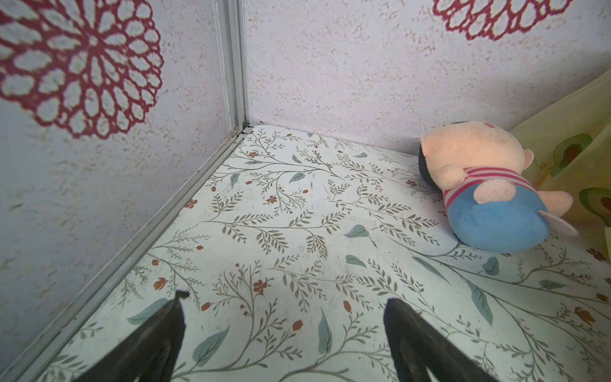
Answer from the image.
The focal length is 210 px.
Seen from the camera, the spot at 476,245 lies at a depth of 23.2 centimeters.
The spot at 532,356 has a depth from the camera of 17.2 centimeters.
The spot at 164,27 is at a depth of 28.6 centimeters.
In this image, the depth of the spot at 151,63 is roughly 27.9 centimeters.
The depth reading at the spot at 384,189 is 30.7 centimeters.
